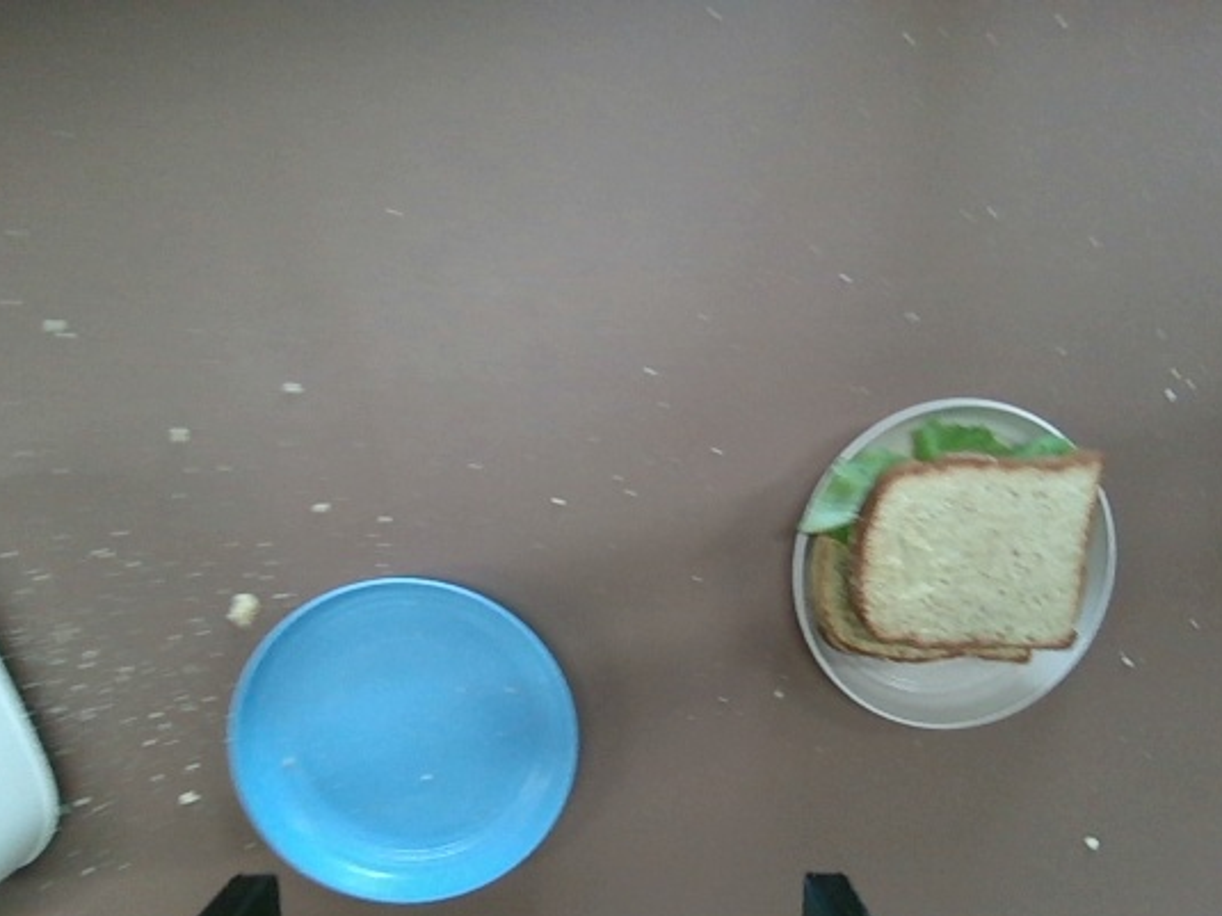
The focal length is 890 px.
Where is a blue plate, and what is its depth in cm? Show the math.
Location: (403, 725)
Edges: (229, 740), (576, 740)
Span in the image = 576 - 229 = 347 px
Physical span ≈ 19.8 cm
Depth = focal length · physical span / span in the image = 890 · 19.8 / 347 = 50.8 cm
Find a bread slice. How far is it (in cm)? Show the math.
Location: (971, 542)
Edges: (975, 457), (978, 645)
Span in the image = √((978 - 975)² + (645 - 457)²) = 188 px
Physical span ≈ 10.6 cm
Depth = focal length · physical span / span in the image = 890 · 10.6 / 188 = 50.2 cm
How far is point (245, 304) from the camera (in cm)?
48.7
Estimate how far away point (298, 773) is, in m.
0.53
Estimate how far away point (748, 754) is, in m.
0.55
